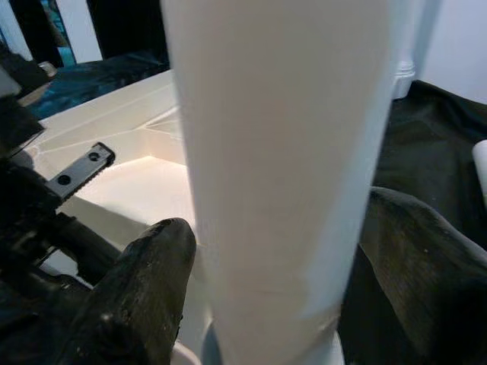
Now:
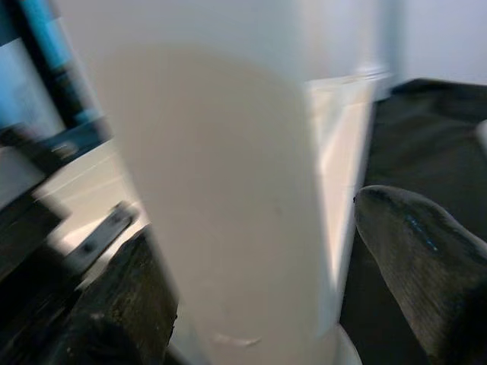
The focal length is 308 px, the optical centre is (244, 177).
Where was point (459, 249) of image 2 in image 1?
on the gripper
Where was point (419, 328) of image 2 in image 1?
on the gripper
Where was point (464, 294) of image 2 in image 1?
on the gripper
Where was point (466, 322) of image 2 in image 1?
on the gripper
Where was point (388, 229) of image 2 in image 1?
on the gripper
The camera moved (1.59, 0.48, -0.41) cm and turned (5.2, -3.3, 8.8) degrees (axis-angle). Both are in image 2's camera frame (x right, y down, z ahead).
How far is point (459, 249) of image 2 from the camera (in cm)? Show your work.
Match in image 1: it moves with the camera, so can't triangulate
Depth ≈ 5.8 cm
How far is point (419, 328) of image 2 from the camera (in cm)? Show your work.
Match in image 1: it moves with the camera, so can't triangulate
Depth ≈ 7.0 cm
